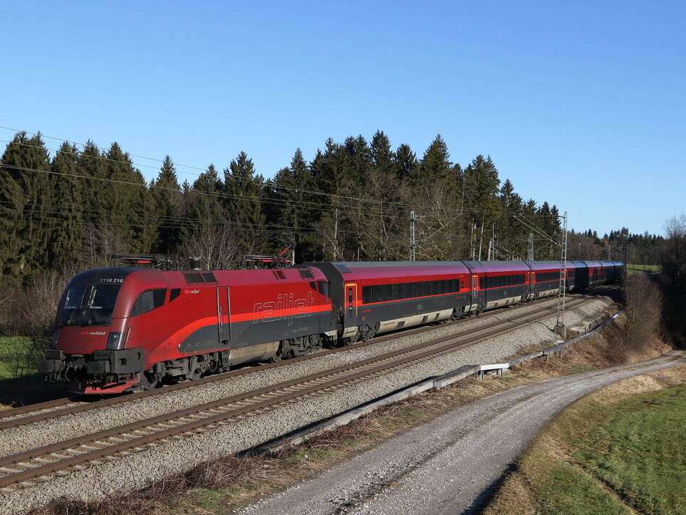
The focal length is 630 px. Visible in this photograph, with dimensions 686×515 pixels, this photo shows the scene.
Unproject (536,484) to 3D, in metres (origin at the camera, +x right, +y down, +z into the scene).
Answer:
(3.34, 3.91, 11.01)

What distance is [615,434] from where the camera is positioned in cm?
1926

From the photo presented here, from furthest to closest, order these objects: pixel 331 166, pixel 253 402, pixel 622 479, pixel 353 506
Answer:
pixel 331 166 → pixel 253 402 → pixel 622 479 → pixel 353 506

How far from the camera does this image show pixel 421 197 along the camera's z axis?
2421 inches

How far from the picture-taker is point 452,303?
1405 inches

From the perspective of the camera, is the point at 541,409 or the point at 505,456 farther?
the point at 541,409

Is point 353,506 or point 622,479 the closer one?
point 353,506

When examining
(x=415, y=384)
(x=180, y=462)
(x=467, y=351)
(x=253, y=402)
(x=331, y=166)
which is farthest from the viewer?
(x=331, y=166)

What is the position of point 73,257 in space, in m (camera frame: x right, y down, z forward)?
(-22.96, 0.03, 52.87)

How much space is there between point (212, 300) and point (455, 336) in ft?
51.6

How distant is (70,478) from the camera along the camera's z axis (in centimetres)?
1022

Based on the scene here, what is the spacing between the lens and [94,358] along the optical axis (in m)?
15.3

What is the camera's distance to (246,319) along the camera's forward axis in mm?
19624

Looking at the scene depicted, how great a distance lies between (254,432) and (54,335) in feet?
20.0

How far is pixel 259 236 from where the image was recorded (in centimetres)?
6282

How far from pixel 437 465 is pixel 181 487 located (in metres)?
4.71

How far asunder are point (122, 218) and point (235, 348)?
4386 cm

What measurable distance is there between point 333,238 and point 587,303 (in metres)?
23.6

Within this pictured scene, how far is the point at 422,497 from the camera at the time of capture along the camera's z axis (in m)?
9.90

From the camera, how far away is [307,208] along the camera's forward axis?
6650cm

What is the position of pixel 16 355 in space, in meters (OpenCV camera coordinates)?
(-11.48, 3.46, 21.81)

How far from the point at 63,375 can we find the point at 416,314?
19525 mm
